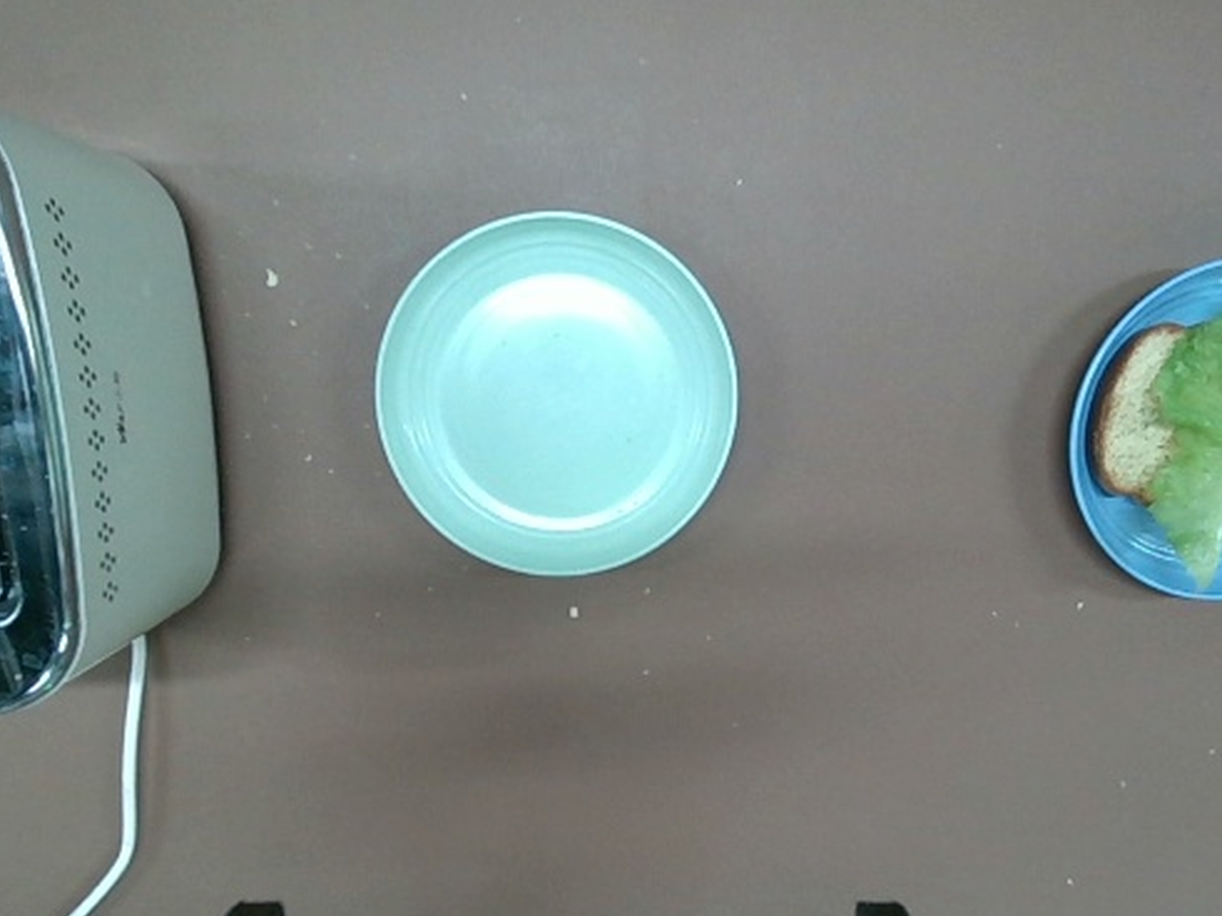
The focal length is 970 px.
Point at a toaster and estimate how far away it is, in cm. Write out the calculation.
Pixel: (26, 466)
Edge pixels: (24, 123), (24, 705)
Apparent size = 705 − 123 = 582 px
True size ≈ 23.4 cm
Distance from the camera = focal length × true size ÷ apparent size = 970 × 23.4 ÷ 582 = 39.0 cm
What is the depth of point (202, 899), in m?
0.61
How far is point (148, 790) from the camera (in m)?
0.59
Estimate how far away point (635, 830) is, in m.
0.62
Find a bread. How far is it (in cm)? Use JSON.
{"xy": [1133, 441], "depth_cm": 55.6}
